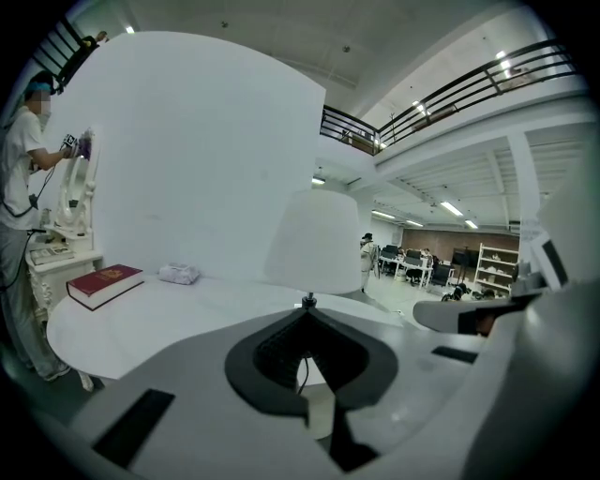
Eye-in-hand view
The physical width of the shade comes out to 16.9 centimeters.
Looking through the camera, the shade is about 23.6 centimeters away.
